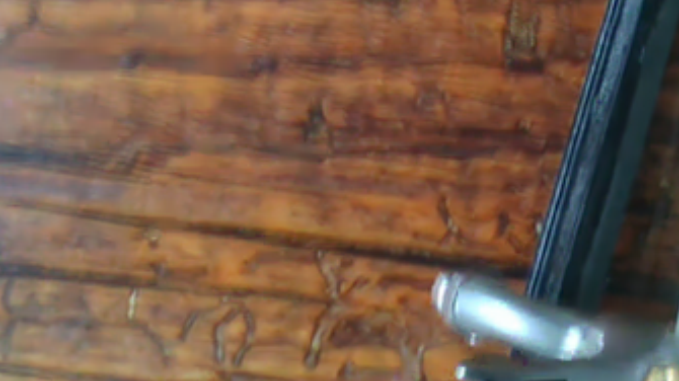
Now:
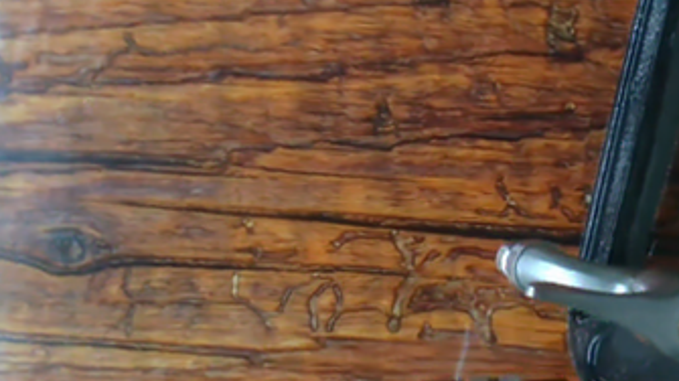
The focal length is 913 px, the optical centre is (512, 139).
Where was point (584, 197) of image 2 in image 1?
[534, 226]
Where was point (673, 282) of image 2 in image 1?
[634, 331]
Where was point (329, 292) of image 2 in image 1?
[240, 319]
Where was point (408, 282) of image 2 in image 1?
[331, 312]
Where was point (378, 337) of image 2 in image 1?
[291, 375]
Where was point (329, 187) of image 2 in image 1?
[248, 199]
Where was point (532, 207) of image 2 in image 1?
[475, 235]
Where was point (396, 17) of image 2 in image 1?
[338, 11]
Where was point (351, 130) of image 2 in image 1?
[279, 136]
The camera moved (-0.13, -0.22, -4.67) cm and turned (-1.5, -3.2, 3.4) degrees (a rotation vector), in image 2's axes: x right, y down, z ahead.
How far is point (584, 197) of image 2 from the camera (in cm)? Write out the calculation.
In image 1: (534, 226)
Lens distortion: small
With the camera's turn undone = (534, 226) rotated by (1.5, 3.2, -3.4) degrees = (589, 199)
Disparity in x = 589 - 584 = 5 px, too small to triangulate
Depth by eye ≈ 48.1 cm
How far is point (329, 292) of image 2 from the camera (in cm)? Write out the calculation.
In image 1: (240, 319)
Lens distortion: small
With the camera's turn undone = (240, 319) rotated by (1.5, 3.2, -3.4) degrees = (306, 306)
Disparity in x = 306 - 329 = -23 px
Pixels from centre = 306 - 512 = -206 px
Depth = (focal length * move right - pixels from centre * move ahead) / disparity = (913 * (-0.13) - (-206) * (-4.67)) / (-23) = (-118.69 - 962.02) / (-23) = -1080.71 / (-23) = 47.0 cm
